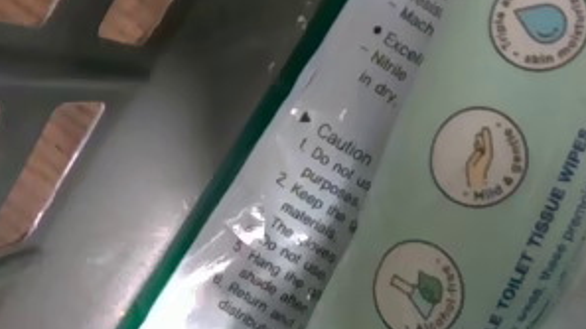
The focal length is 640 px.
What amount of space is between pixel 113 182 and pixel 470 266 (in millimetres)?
60

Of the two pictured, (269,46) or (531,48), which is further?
(269,46)

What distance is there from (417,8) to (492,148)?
0.029 meters

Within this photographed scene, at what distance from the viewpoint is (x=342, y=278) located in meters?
0.102

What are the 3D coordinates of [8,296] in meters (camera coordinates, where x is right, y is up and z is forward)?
(-0.046, -0.022, 0.116)

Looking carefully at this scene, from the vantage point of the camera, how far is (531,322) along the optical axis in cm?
9.1

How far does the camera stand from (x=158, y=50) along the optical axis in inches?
4.12

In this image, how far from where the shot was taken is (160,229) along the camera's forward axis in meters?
0.117

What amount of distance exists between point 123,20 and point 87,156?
0.024 m

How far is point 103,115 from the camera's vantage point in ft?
0.337

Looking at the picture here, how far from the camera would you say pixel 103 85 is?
0.097 m

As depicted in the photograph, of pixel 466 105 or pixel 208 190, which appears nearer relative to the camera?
pixel 466 105

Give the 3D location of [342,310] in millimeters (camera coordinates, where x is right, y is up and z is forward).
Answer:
(8, -23, 102)

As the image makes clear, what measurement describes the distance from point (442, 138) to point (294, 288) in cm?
4.0

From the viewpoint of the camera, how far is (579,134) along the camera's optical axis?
84 millimetres

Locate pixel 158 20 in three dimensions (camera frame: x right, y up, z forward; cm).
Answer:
(-1.9, 2.2, 10.0)

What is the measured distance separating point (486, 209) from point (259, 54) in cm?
4.6

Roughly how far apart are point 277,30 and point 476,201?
44mm

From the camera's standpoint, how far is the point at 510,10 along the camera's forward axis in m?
0.086

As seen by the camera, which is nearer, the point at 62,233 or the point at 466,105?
the point at 466,105

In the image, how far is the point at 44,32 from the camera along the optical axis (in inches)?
3.08
